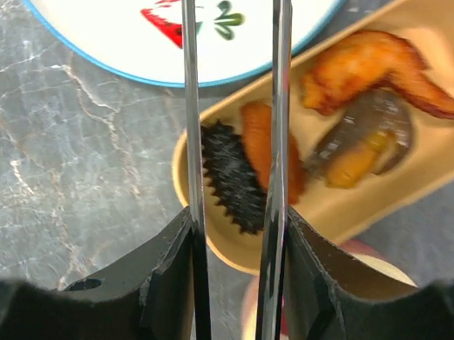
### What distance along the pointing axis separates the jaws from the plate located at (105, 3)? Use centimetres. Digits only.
13

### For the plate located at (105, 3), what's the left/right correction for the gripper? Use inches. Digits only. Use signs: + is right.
-3

